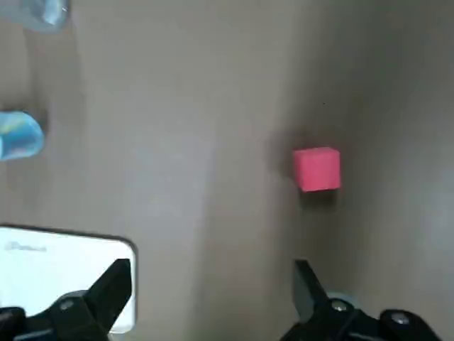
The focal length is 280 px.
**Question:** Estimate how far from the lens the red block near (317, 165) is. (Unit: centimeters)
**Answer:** Estimated at 43.5 cm.

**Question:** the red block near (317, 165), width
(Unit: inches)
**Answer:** I'd put it at 2.8 in.

